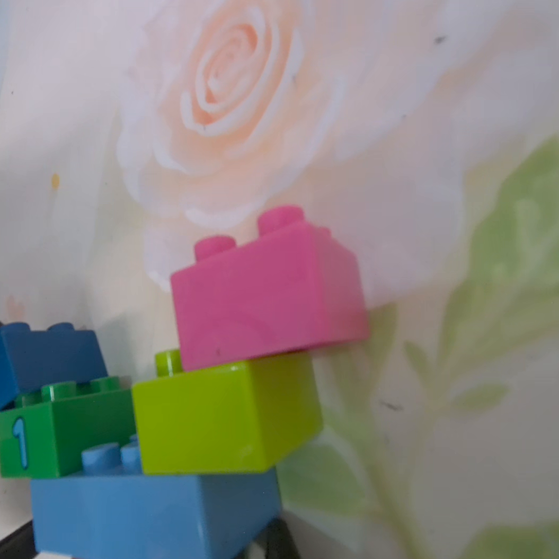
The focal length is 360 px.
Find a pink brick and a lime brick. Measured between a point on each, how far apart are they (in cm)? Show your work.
Pink brick: at (265, 297), depth ≈ 6.6 cm
Lime brick: at (222, 418), depth ≈ 7.0 cm
Difference across the image ≈ 2.3 cm
Depth difference = 7.0 − 6.6 = 0.4 cm
Total distance = √(difference across the image² + depth difference²) = √(2.3² + 0.4²) = 2.3 cm
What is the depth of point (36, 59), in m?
0.154
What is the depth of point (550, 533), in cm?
6.9
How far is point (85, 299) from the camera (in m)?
0.140
